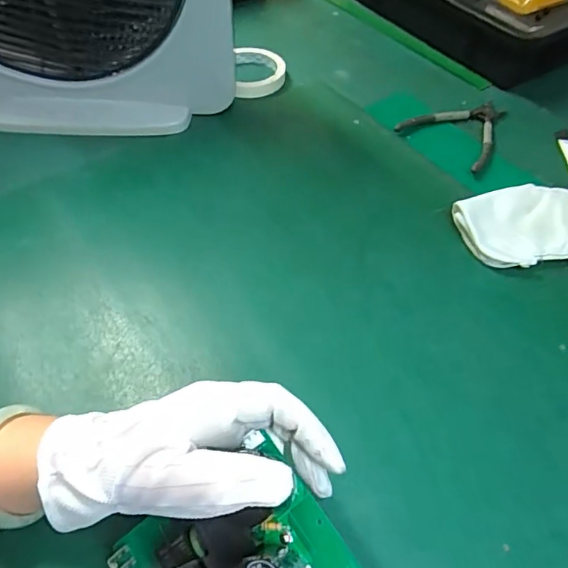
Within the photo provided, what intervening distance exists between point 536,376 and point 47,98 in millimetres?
582

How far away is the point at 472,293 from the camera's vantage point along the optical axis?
432mm

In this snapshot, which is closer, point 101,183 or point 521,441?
point 521,441

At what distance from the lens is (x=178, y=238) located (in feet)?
1.524

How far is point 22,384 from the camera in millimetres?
364

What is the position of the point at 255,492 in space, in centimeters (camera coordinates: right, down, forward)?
(-1.2, 9.3, 21.5)

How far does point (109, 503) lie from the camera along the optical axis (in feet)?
0.817

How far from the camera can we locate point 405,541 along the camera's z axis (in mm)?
305

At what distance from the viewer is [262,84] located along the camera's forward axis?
1.991 ft

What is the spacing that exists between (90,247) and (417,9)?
1.866ft

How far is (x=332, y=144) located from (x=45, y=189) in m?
0.310

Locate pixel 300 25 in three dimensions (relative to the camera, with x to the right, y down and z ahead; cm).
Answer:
(2.4, -38.7, 72.4)

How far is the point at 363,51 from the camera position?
2.300 ft

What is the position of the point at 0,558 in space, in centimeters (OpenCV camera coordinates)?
(-17.1, 16.6, 29.2)

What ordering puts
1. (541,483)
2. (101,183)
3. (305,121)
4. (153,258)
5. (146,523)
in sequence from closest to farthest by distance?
(146,523) → (541,483) → (153,258) → (101,183) → (305,121)

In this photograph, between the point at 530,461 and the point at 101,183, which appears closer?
the point at 530,461

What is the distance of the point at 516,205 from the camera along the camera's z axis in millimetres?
467

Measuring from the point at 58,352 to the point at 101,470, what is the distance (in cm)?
16.1

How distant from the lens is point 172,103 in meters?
0.559

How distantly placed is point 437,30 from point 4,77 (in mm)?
559

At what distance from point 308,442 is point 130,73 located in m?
0.459

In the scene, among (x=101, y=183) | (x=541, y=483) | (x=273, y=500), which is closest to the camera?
(x=273, y=500)

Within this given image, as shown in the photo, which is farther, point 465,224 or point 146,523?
point 465,224
